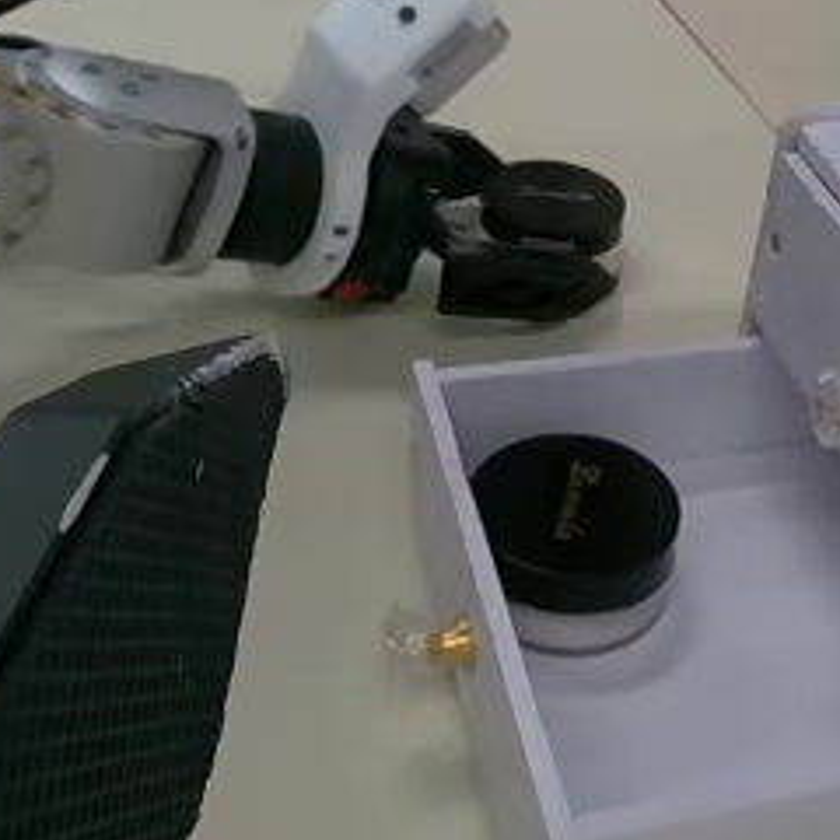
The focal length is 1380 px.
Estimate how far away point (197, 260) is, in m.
0.389
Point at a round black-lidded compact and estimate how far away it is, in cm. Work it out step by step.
Location: (579, 516)
Endpoints: (556, 434), (622, 641)
Size in pixels = sqrt((622 - 556)^2 + (641 - 434)^2) = 217 px
True size: about 5.3 cm
Distance from the camera = focal length * true size / size in pixels = 1380 * 5.3 / 217 = 33.7 cm
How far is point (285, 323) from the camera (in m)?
0.443
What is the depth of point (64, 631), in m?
0.066
